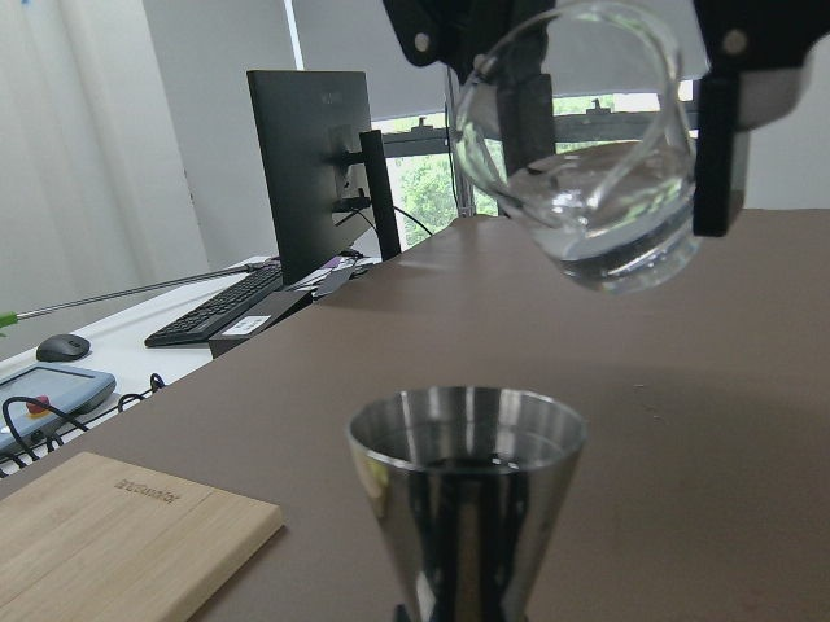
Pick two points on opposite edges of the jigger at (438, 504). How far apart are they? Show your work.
Real size ≈ 3.4 cm
Endpoints: (368, 504), (563, 504)
Size in the image = 563 - 368 = 195 px
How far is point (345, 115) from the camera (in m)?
1.15
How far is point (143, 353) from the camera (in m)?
1.11
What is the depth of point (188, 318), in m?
1.21
